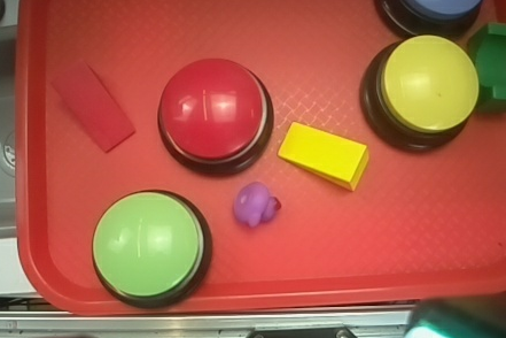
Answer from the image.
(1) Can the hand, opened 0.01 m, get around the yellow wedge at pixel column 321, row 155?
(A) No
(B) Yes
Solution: A
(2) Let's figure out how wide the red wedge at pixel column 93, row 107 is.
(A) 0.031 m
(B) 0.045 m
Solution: A
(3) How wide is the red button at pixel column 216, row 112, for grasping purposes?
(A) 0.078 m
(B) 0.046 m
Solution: A
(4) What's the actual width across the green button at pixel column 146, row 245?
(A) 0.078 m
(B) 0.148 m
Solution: A
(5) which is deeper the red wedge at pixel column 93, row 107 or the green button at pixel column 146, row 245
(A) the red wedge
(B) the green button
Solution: A
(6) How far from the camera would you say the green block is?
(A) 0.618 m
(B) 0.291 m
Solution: B
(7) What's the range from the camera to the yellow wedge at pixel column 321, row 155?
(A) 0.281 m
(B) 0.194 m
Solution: A
